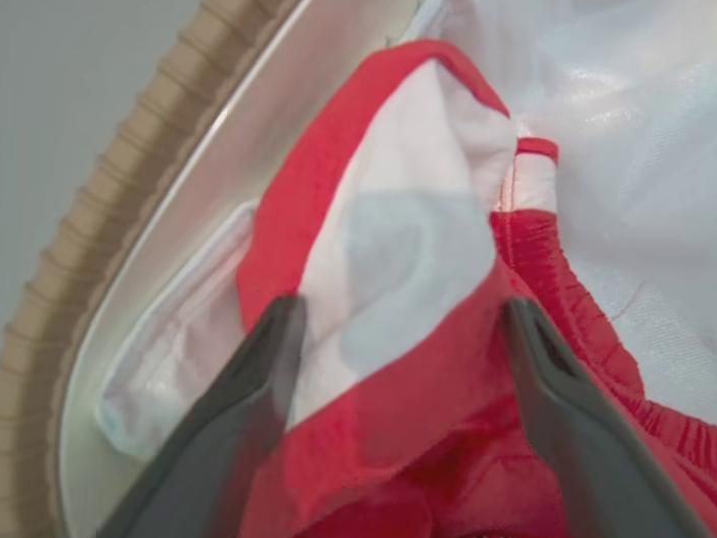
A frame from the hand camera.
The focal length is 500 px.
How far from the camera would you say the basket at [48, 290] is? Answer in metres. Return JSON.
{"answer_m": 0.097}

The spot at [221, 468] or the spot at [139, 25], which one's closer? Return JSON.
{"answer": "spot at [221, 468]"}

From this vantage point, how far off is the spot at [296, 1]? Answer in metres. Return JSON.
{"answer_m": 0.103}

